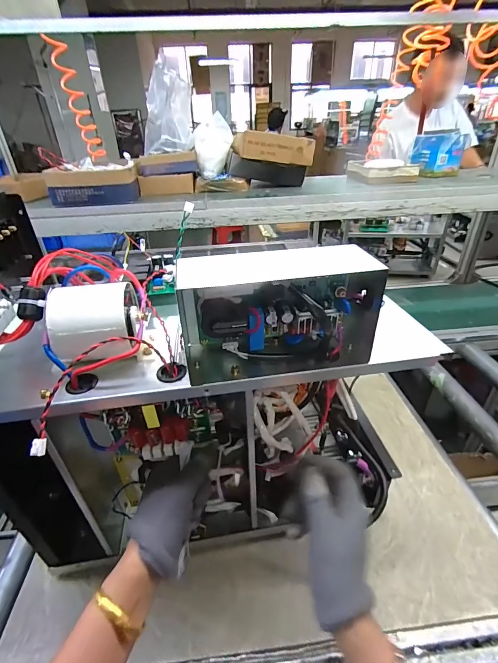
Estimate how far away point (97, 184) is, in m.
0.70
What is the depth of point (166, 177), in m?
0.78
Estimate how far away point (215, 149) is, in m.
0.79
